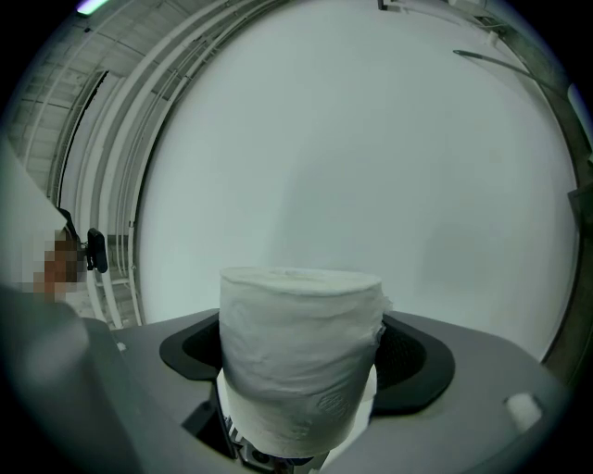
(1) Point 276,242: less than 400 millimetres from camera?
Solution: yes
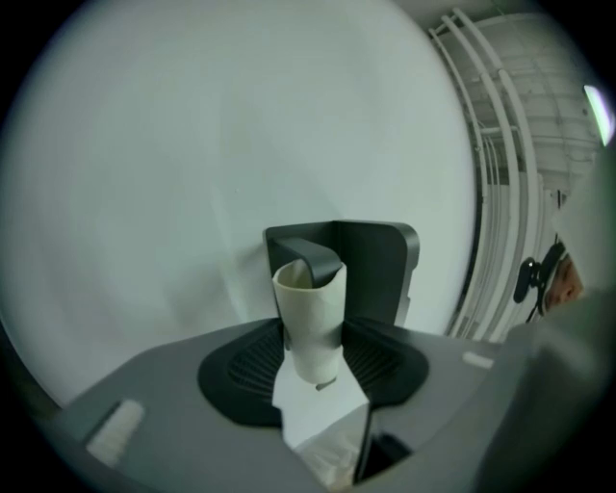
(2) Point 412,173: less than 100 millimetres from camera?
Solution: no
